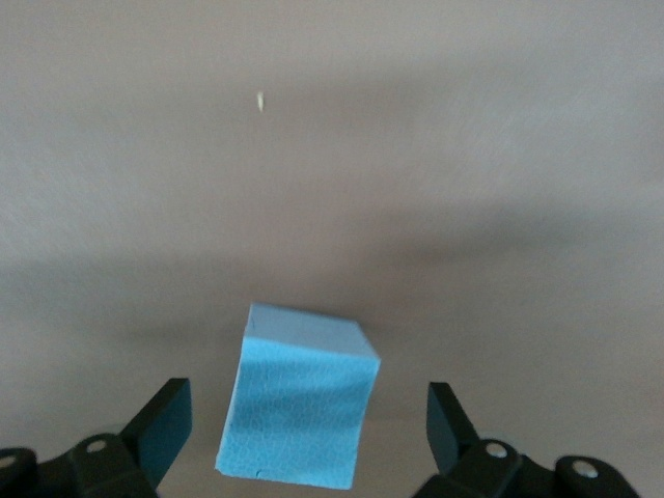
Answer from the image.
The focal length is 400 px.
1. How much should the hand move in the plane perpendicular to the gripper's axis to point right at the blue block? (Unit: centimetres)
0.1 cm to the left and 1.5 cm up, then it's aligned.
